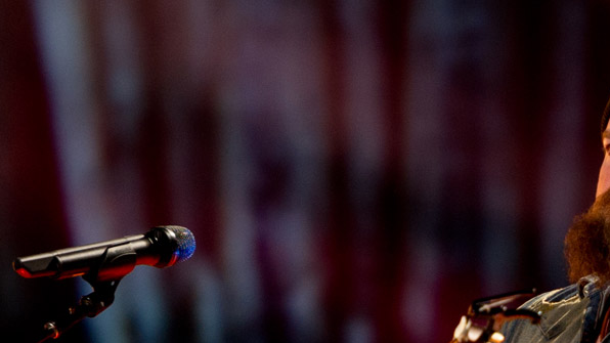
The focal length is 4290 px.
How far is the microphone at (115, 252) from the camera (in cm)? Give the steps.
Edges: (23, 277), (195, 240)
Real size parallel to the image plane ≈ 19.1 cm
Size in pixels = √((195 - 23)² + (277 - 240)²) = 176 px
Depth = focal length · real size / size in pixels = 4290 · 19.1 / 176 = 465.6 cm
